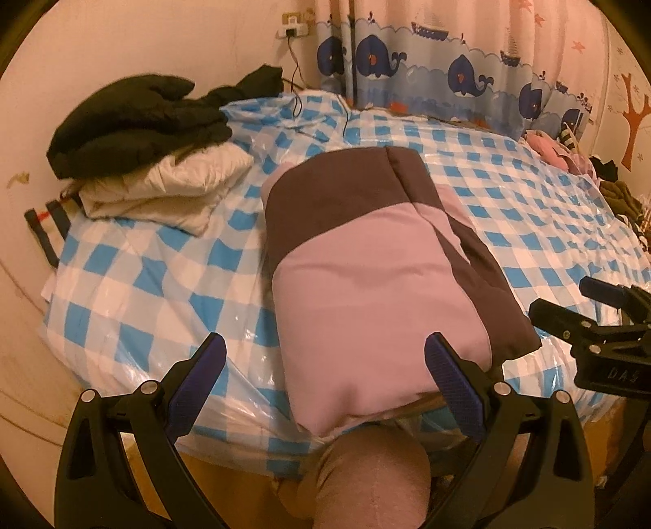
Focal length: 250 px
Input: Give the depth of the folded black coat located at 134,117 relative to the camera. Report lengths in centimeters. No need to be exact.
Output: 25 centimeters
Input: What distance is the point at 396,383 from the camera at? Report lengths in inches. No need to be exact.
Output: 7 inches
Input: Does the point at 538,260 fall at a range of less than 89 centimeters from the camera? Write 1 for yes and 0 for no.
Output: 1
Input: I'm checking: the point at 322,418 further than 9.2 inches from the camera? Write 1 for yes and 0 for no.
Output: 0
